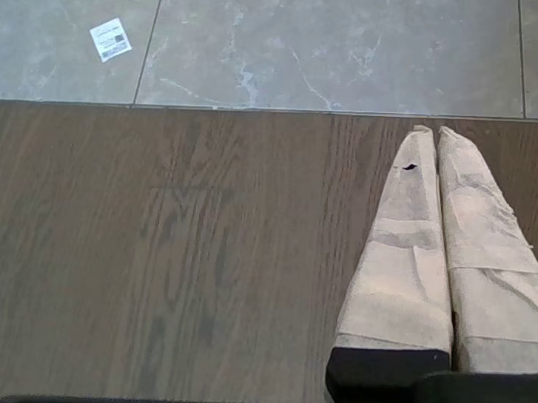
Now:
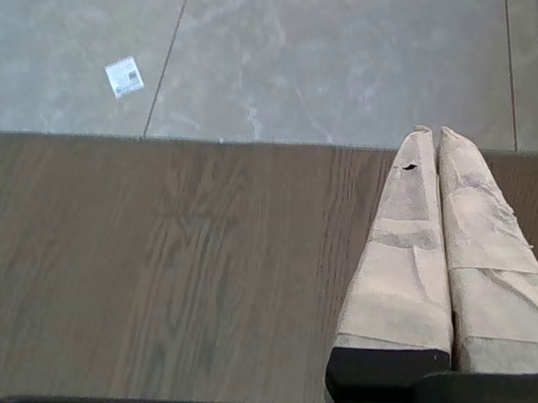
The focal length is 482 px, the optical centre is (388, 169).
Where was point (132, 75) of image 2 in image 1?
[119, 37]
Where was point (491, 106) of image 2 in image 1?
[498, 70]
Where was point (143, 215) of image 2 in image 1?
[137, 187]
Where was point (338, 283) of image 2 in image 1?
[339, 256]
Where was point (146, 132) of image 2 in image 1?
[135, 99]
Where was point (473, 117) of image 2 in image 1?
[480, 81]
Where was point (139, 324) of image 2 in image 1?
[137, 299]
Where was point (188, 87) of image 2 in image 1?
[178, 50]
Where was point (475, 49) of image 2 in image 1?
[482, 6]
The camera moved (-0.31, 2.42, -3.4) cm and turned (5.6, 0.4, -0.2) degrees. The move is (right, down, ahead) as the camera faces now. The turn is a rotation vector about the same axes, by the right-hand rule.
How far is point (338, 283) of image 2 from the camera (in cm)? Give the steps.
Same point in image 1: (339, 256)
Lens distortion: small
With the camera's turn undone = (339, 256) rotated by (-5.6, -0.4, 0.2) degrees = (334, 306)
Shift in y = 306 - 283 = 23 px
Pixels from centre = 306 - 169 = 137 px
Depth = (focal length * move down - pixels from centre * move ahead) / shift = (482 * 2.42 - 137 * (-3.4)) / 23 = (1166.44 - (-465.8)) / 23 = 1632.24 / 23 = 71.0 cm
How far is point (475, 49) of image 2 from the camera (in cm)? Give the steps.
Same point in image 1: (482, 6)
Lens distortion: small
With the camera's turn undone = (482, 6) rotated by (-5.6, -0.4, 0.2) degrees = (476, 57)
Shift in y = 57 - 49 = 8 px, too small to triangulate
Depth: about 89.9 cm
